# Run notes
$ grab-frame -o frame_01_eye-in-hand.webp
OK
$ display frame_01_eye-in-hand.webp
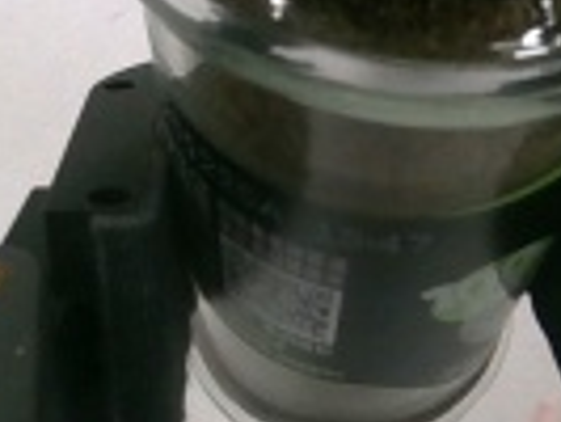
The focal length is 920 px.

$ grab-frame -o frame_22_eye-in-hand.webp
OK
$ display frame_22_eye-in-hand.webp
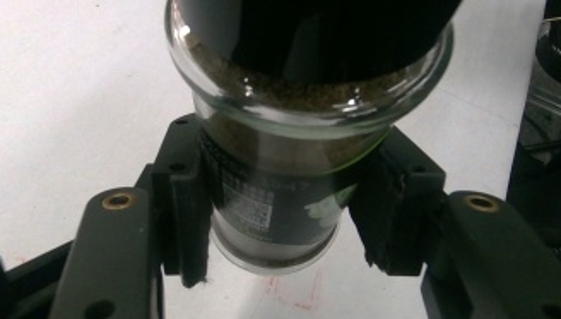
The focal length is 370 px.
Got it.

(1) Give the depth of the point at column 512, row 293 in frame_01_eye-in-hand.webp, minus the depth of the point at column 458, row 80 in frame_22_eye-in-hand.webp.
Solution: -0.193 m.
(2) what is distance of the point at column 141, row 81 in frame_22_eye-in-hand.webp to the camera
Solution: ~0.243 m.
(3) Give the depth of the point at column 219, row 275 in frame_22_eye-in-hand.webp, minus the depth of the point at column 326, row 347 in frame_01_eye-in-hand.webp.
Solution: 0.089 m.
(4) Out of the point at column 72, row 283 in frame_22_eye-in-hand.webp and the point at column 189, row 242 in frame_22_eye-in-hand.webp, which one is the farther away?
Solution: The point at column 189, row 242 in frame_22_eye-in-hand.webp.
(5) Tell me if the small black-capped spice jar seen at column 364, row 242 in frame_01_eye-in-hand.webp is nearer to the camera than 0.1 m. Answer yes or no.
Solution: Yes.
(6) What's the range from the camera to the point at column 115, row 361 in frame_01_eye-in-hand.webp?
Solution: ~0.086 m.
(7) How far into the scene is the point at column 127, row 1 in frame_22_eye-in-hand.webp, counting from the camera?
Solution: ~0.280 m.
